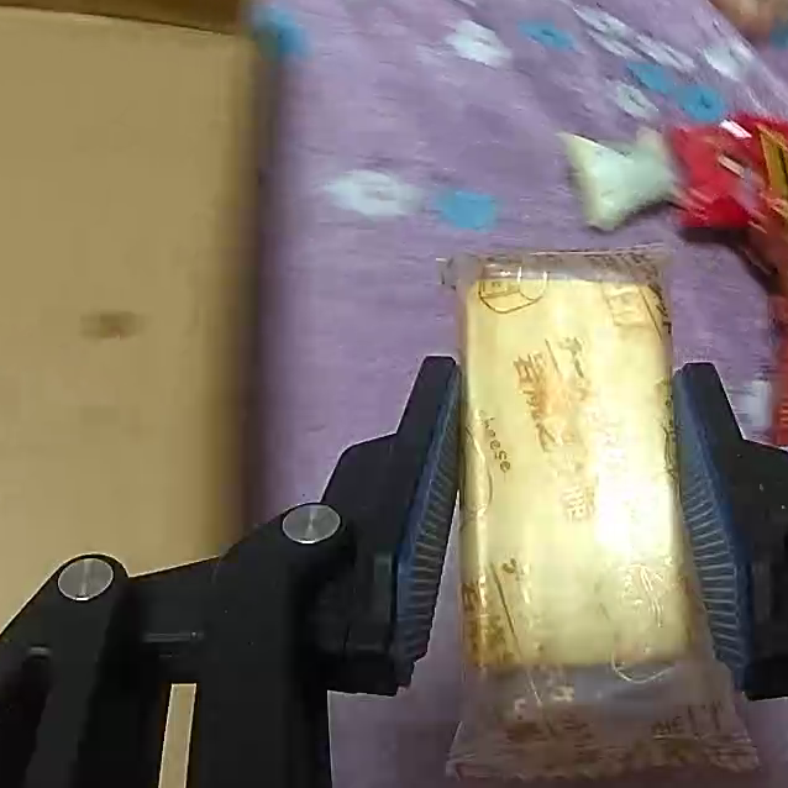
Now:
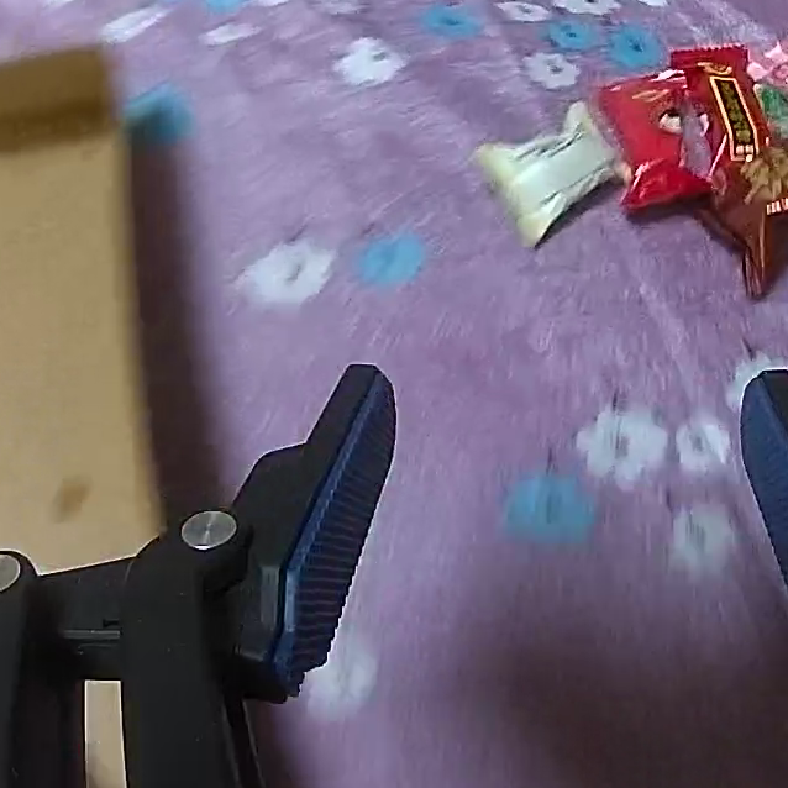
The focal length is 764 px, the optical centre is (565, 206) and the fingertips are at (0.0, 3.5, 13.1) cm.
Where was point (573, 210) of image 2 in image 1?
[632, 216]
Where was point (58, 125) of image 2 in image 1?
[185, 10]
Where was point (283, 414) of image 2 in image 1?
[352, 309]
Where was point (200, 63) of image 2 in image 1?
[319, 1]
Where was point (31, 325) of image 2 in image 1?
[121, 169]
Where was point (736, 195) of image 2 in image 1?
[777, 235]
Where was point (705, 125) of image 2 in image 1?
[755, 177]
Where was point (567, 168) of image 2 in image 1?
[635, 175]
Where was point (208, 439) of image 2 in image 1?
[273, 311]
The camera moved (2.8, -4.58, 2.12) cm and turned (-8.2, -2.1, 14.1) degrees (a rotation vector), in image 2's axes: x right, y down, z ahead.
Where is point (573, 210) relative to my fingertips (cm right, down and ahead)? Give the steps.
Match in image 1: (632, 216)
Lens distortion: small
Corrected for the turn = (632, 216) rotated by (8.2, 2.1, -14.1) degrees = (648, 87)
Disparity in y = 87 − 210 = -123 px
Pixels from centre = 87 − 206 = -119 px
Depth = (focal length × move down − pixels from centre × move ahead) / disparity = (764 × (-4.58) − (-119) × 2.12) / (-123) = (-3499.12 − (-252.28)) / (-123) = -3246.84 / (-123) = 26.4 cm
Right of the camera = (x − centre x) × depth / focal length = (573 − 565) × 26.4 / 764 = 0.3 cm
Down from the camera = (y − centre y) × depth / focal length = (210 − 206) × 26.4 / 764 = 0.1 cm
Offset = (right, down, depth) − fingertips = (0.3, 0.1, 26.4) − (0.0, 3.5, 13.1) = (0.3, -3.4, 13.3) cm
Between the fingers? no
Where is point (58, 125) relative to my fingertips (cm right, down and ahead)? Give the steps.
Match in image 1: (185, 10)
Lens distortion: large, but it mostly cancels out here
Corrected for the turn = (185, 10) rotated by (8.2, 2.1, -14.1) degrees = (155, -6)
Disparity in y = -6 − 125 = -131 px
Pixels from centre = -6 − 206 = -212 px
Depth = (focal length × move down − pixels from centre × move ahead) / disparity = (764 × (-4.58) − (-212) × 2.12) / (-131) = (-3499.12 − (-449.44)) / (-131) = -3049.68 / (-131) = 23.3 cm
Right of the camera ≈ -18.5 cm
Down from the camera ≈ -2.9 cm
Offset = (right, down, depth) − fingertips = (-18.5, -2.9, 23.3) − (0.0, 3.5, 13.1) = (-18.5, -6.4, 10.2) cm
Between the fingers? no
